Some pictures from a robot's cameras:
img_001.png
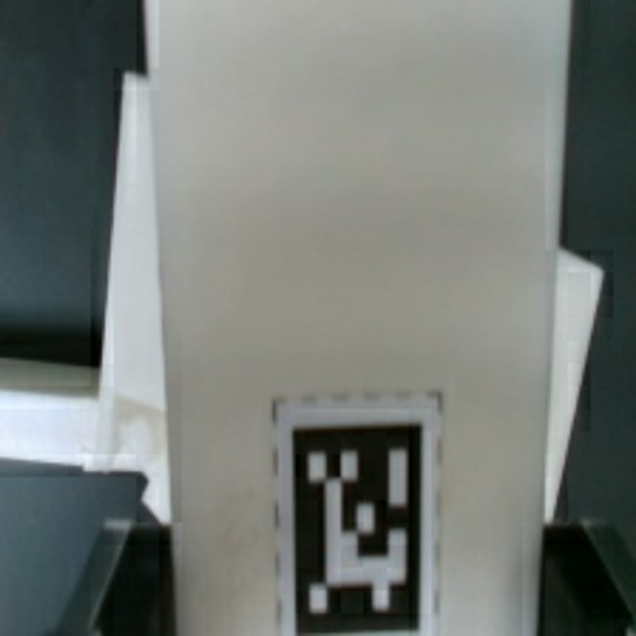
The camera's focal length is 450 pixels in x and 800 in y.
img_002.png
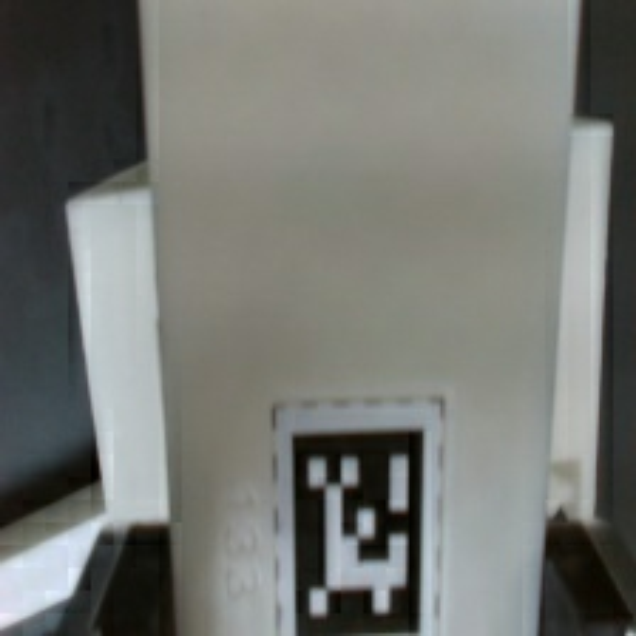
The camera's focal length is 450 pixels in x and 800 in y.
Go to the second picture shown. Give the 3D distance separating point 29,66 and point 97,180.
4.4 cm
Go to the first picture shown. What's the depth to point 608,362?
25.5 cm
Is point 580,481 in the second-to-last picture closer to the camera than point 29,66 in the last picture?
No
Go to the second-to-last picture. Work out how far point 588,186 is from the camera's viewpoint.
24.3 cm
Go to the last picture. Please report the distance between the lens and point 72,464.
25.7 cm
